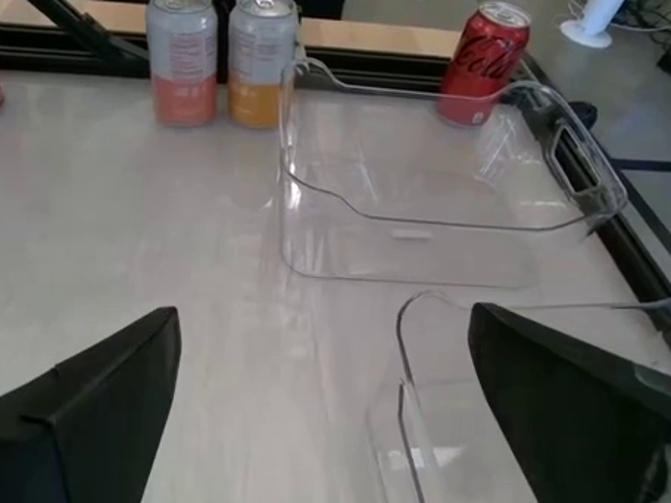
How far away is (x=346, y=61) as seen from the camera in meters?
0.633

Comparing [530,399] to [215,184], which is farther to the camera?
[215,184]

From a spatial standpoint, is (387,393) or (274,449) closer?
(274,449)

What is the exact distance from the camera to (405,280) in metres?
0.424

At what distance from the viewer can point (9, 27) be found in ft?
1.727

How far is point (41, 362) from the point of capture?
310 mm

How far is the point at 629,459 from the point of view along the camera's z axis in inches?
2.75

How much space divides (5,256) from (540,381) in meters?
0.400

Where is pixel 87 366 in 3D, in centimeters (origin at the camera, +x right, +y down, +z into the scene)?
(-3.8, 1.8, 7.1)

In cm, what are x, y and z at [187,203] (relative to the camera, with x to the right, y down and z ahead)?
(-13.6, -4.4, 42.8)

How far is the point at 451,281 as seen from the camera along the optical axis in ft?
1.421

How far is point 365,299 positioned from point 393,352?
0.165ft

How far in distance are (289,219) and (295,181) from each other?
0.172 feet

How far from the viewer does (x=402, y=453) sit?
0.326 m

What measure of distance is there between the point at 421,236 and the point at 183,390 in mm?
256

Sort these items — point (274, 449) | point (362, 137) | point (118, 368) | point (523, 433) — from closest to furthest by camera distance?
point (118, 368), point (523, 433), point (274, 449), point (362, 137)

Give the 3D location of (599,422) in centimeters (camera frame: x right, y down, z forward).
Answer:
(3.9, 2.5, 7.4)

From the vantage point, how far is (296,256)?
1.360ft

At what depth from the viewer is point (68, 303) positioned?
0.341m

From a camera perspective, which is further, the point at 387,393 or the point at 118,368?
the point at 387,393

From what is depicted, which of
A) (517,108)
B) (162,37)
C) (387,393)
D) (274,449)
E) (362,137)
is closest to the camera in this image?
(274,449)

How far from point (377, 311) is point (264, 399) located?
120 millimetres
